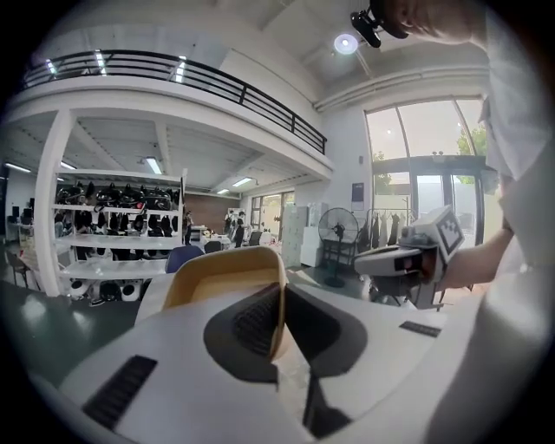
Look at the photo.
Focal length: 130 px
Need depth of the surface at (248,127) from the camera. No need to be exact. Tell me briefly. -> Roughly 1.8 m from the viewpoint.
Report the depth value at the surface at (171,225). No need to be exact. Tell me briefly. -> Depth: 1.8 m.
What's the camera's distance to the surface at (308,212)? No need to be exact. Tell me briefly. -> The camera is 3.7 m from the surface at (308,212).
At what distance from the camera does the surface at (370,210) appear? No need to be exact. Tell me briefly. -> It's about 2.7 m away.
Estimate how far from the lens the surface at (216,184) is. No need to be exact. Tell me briefly. -> I'd say 5.2 m.
the depth at the surface at (305,183)? No need to be exact. Tell me briefly. -> Depth: 4.1 m.
Could you estimate how far the surface at (232,130) is from the camera? No need to be exact. Tell me briefly. -> It's about 1.7 m away.
